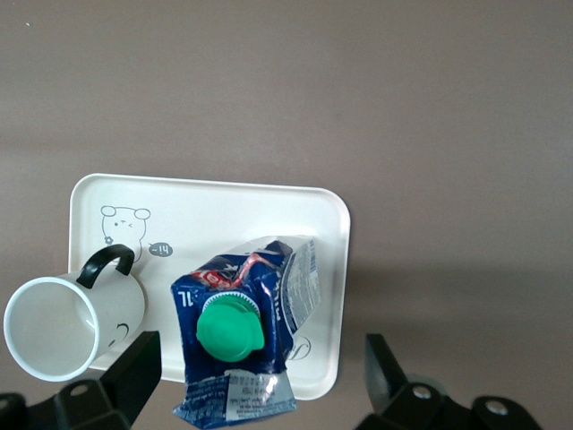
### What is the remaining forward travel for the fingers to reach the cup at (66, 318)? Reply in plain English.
To be level with the cup at (66, 318), the gripper must still advance 19.6 centimeters.

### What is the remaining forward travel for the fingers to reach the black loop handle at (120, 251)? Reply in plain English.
To be level with the black loop handle at (120, 251), the gripper must still advance 18.0 centimeters.

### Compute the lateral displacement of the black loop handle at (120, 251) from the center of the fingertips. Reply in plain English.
The arm's lateral step to align the jaws with the black loop handle at (120, 251) is 15.4 centimeters to the left.

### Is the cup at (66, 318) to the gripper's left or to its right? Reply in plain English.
With the gripper as reference, the cup at (66, 318) sits to the left.

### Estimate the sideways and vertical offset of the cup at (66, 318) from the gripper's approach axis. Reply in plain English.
In the tool frame, pointing the fingers straight at the cup at (66, 318) calls for a shift of 22.4 centimeters to the left and 7.2 centimeters down.

